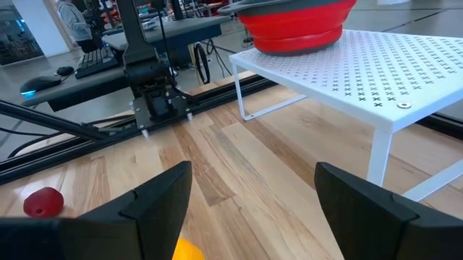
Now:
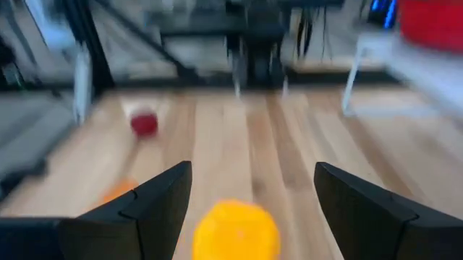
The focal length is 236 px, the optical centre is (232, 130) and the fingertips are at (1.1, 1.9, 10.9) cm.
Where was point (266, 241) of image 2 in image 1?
out of view
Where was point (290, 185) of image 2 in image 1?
[214, 203]
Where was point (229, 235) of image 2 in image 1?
out of view
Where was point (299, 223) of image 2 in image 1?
[230, 235]
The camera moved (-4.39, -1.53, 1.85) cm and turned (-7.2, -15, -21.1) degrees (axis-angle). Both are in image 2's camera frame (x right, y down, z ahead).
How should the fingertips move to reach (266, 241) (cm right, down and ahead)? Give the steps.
Match in image 1: out of view, so can't triangulate
Estimated depth ≈ 17.9 cm
Right of the camera = (x − centre x) × depth / focal length = (266 − 232) × 17.9 / 236 = 2.6 cm
Down from the camera = (y − centre y) × depth / focal length = (241 − 130) × 17.9 / 236 = 8.4 cm
Offset = (right, down, depth) − fingertips = (2.6, 8.4, 17.9) − (1.1, 1.9, 10.9) = (1.5, 6.5, 7.0) cm
If I closed now, would that point be between the fingertips? no
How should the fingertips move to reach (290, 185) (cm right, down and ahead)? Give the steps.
Match in image 1: (214, 203)
Lens distortion: small
With the camera's turn undone = (214, 203) rotated by (7.2, 15, 21.1) degrees = (255, 172)
Disparity in x = 255 − 290 = -35 px
Pixels from centre = 255 − 232 = 23 px
Depth = (focal length × move right − pixels from centre × move ahead) / disparity = (236 × (-4.39) − 23 × 1.85) / (-35) = (-1036.04 − 42.55) / (-35) = -1078.59 / (-35) = 30.8 cm
Right of the camera = (x − centre x) × depth / focal length = (290 − 232) × 30.8 / 236 = 7.6 cm
Down from the camera = (y − centre y) × depth / focal length = (185 − 130) × 30.8 / 236 = 7.2 cm
Offset = (right, down, depth) − fingertips = (7.6, 7.2, 30.8) − (1.1, 1.9, 10.9) = (6.5, 5.3, 19.9) cm
If I closed now, would that point be between the fingertips? no
